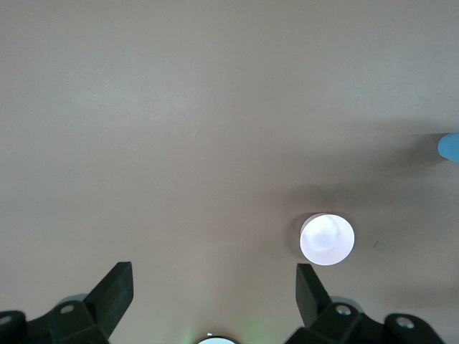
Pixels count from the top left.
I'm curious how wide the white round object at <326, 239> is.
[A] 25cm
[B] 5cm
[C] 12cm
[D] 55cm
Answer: [C] 12cm
